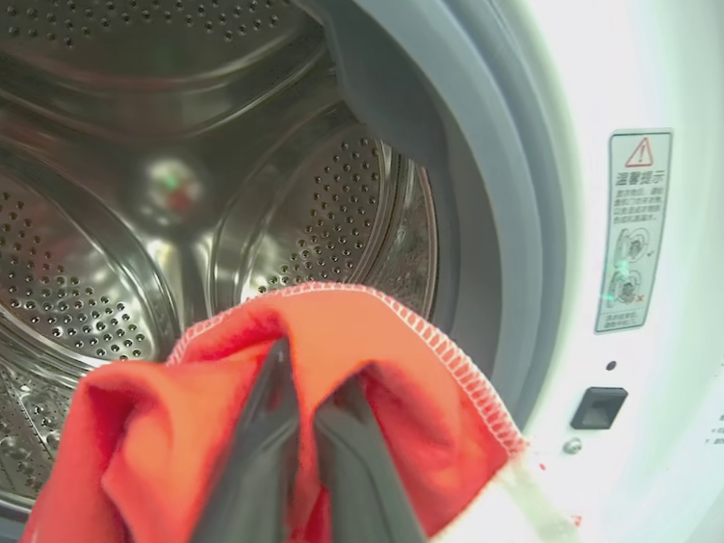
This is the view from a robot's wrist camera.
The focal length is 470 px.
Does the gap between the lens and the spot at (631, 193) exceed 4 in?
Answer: Yes.
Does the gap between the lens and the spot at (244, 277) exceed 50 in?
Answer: No.
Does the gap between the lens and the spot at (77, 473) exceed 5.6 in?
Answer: No.
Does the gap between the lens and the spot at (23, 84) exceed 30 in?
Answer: No.
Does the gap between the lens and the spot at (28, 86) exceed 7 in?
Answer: Yes.
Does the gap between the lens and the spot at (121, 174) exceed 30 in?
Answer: No.
